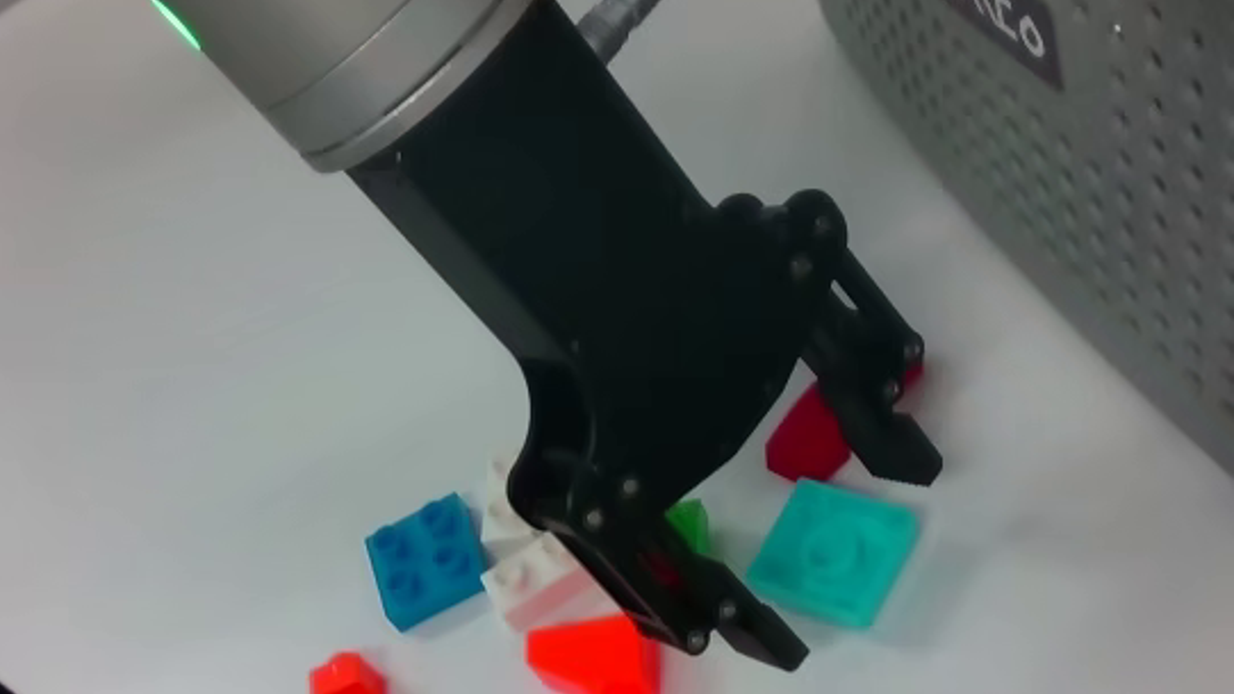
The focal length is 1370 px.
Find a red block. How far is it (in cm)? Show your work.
Position in the image: (807, 447)
Opposite edges: (785, 420), (837, 471)
Size in the image = √((837 - 785)² + (471 - 420)²) = 73 px
Actual size ≈ 1.9 cm
Distance from the camera = focal length × actual size / size in the image = 1370 × 1.9 / 73 = 35.7 cm
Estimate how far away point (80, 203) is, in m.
0.581
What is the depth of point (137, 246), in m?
0.549
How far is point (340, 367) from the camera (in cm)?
46.5
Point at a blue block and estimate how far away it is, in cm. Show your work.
Position in the image: (426, 560)
Opposite edges: (379, 586), (476, 537)
Size in the image = √((476 - 379)² + (586 - 537)²) = 109 px
Actual size ≈ 3.1 cm
Distance from the camera = focal length × actual size / size in the image = 1370 × 3.1 / 109 = 39.0 cm
